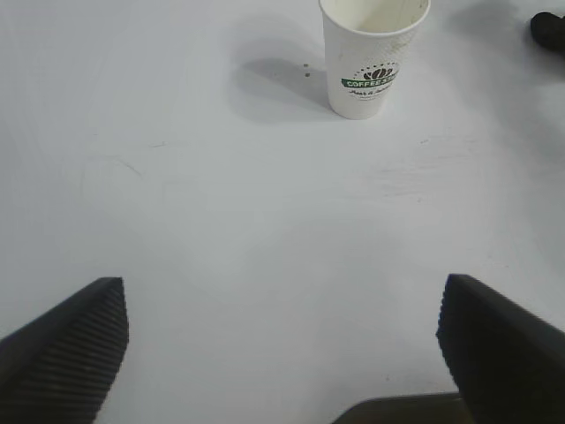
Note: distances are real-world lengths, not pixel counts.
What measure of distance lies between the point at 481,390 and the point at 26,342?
9.6 centimetres

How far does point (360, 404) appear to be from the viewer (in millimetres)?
327

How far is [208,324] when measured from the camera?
1.164ft

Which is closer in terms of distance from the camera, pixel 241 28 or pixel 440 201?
pixel 440 201

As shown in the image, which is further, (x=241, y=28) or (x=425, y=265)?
(x=241, y=28)

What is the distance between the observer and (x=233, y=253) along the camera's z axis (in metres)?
0.38

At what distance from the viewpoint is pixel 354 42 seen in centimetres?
34.5

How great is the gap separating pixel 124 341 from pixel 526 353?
0.10m

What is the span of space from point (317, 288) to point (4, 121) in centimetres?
34.4

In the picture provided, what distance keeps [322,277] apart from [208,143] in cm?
16.9

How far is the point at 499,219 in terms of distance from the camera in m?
0.40

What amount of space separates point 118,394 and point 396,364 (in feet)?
0.67

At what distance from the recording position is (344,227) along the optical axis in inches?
15.49

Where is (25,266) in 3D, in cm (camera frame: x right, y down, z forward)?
(-21.6, 5.4, 37.8)

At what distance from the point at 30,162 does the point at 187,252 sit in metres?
0.18

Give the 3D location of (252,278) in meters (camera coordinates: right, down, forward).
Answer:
(-0.029, 0.064, 0.372)

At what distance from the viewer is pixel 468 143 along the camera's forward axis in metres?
0.43

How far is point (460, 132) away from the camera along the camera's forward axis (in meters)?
0.44

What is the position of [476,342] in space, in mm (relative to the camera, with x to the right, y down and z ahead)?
(43, 33, 105)

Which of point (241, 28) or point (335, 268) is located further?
point (241, 28)

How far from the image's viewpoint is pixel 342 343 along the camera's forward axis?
34.7cm
